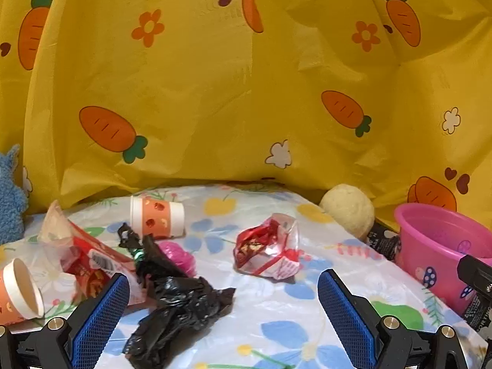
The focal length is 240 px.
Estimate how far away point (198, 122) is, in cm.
41.5
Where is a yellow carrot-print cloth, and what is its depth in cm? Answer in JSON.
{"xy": [389, 79], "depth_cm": 45.5}
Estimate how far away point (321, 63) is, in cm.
45.6
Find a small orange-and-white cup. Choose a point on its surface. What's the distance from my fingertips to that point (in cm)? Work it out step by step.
Where the fingertips would meet: pixel (223, 271), depth ≈ 13.1 cm
Small orange-and-white cup: pixel (160, 219), depth ≈ 33.6 cm
Ahead = object depth - fingertip depth = 33.6 - 13.1 = 20.5 cm
Right of the fingertips ≈ -9.1 cm
Down from the fingertips ≈ -2.1 cm
Straight-line distance = √(ahead² + right² + down²) = √(20.5² + (-9.1)² + (-2.1)²) = 22.5 cm
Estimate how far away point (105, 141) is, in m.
0.439
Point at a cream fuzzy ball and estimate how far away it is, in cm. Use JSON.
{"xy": [346, 203], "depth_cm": 46.8}
